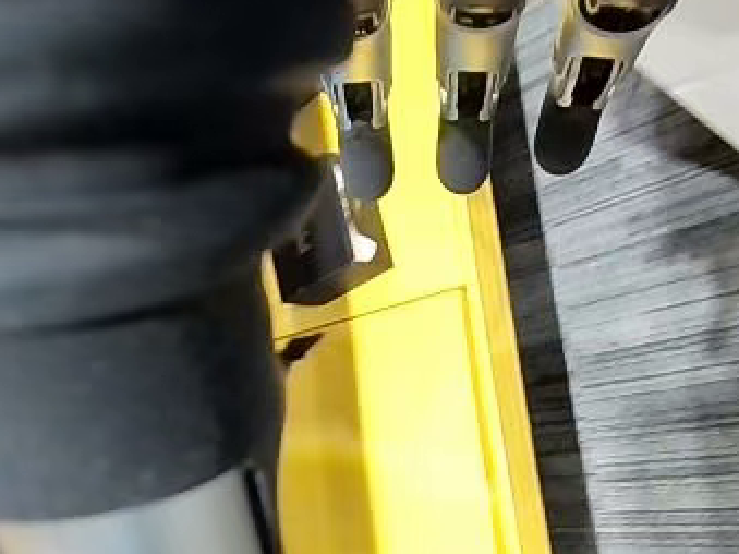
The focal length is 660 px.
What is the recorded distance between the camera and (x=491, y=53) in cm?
12.9

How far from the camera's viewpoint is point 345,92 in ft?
0.455

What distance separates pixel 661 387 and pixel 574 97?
50.3 centimetres

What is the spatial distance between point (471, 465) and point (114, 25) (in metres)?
0.454

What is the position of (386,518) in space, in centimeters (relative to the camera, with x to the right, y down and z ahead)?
(1.4, 18.8, 50.6)

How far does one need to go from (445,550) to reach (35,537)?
45.4cm

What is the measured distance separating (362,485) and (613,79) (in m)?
0.451

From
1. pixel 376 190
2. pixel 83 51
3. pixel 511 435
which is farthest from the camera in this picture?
pixel 511 435

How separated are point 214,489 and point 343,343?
0.486 m

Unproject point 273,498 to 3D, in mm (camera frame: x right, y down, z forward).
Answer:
(-11, 25, 74)

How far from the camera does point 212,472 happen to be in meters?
0.063

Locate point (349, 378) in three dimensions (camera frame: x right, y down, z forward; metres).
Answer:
(-0.016, 0.084, 0.540)

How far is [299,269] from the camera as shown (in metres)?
0.539

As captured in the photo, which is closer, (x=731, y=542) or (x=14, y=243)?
(x=14, y=243)

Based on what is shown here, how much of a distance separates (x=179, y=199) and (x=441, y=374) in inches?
17.56

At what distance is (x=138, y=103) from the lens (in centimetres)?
4.9

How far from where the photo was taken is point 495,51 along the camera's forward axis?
0.423ft

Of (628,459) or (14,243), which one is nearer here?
(14,243)

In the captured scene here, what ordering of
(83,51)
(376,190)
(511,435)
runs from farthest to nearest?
(511,435) → (376,190) → (83,51)

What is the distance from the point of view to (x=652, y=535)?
0.562 metres

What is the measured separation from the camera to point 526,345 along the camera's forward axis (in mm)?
668

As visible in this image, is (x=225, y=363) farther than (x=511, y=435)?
No

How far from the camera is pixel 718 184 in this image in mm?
541
